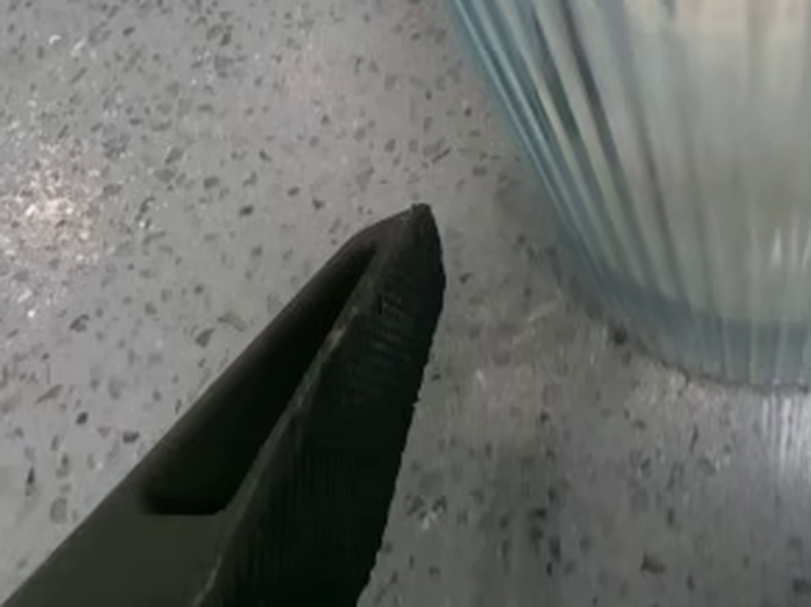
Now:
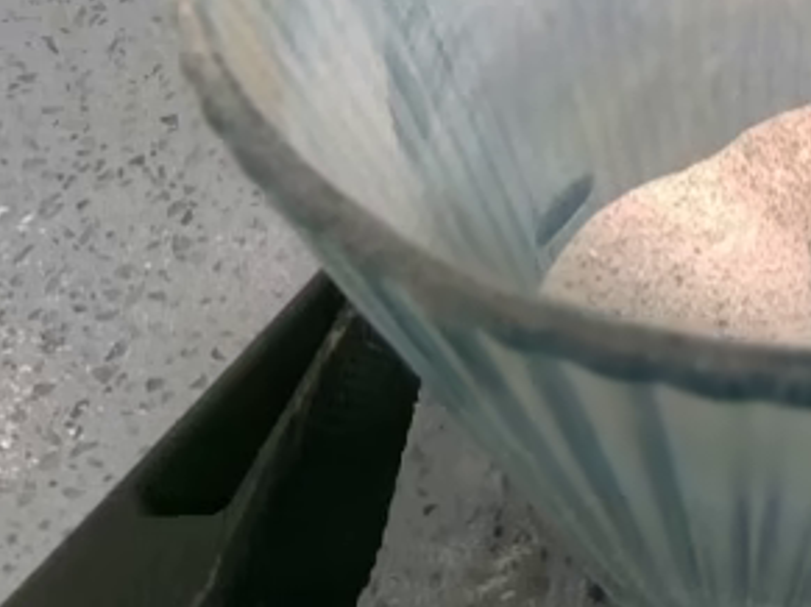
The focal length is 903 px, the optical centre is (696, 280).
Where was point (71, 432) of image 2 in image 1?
[141, 225]
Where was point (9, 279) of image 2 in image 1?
[69, 99]
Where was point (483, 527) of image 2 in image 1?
[515, 290]
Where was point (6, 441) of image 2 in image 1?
[85, 233]
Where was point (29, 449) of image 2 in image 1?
[105, 239]
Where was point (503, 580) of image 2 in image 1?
[534, 331]
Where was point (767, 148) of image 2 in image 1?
out of view
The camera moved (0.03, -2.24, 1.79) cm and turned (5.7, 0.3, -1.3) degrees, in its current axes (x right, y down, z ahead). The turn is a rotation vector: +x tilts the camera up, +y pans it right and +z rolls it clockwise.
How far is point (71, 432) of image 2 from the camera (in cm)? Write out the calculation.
In image 1: (141, 225)
Lens distortion: small
With the camera's turn undone = (141, 225) rotated by (-5.7, -0.3, 1.3) degrees = (136, 302)
Disparity in y = 302 - 432 = -130 px
Pixels from centre = 302 - 280 = 22 px
Depth = (focal length * move down - pixels from centre * move ahead) / disparity = (903 * (-2.24) - 22 * 1.79) / (-130) = (-2022.72 - 39.38) / (-130) = -2062.1 / (-130) = 15.9 cm
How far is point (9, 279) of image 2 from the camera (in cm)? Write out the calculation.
In image 1: (69, 99)
Lens distortion: too large to triangulate
Depth by eye: about 17.3 cm
